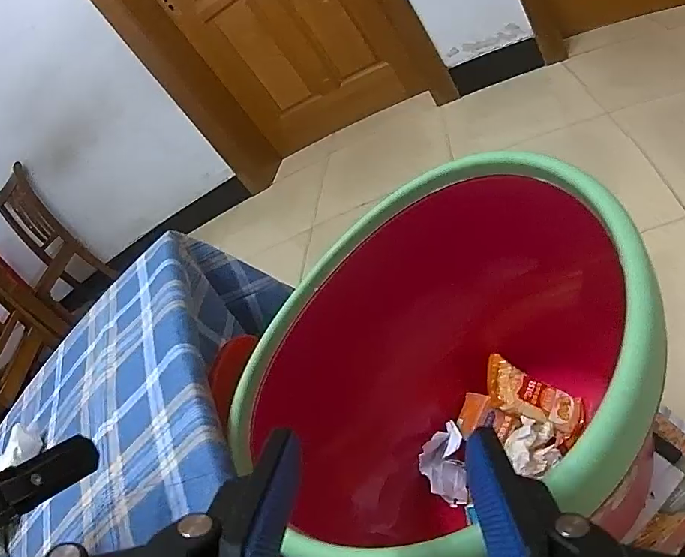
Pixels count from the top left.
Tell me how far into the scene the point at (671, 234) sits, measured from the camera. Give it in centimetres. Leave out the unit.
73.9

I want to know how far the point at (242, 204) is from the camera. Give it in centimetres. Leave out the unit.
202.2

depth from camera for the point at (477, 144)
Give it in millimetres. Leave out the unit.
1322

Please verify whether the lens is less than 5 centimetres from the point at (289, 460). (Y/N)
N

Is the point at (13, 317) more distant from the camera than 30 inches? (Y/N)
Y

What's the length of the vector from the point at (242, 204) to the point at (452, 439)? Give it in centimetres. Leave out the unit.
179.4

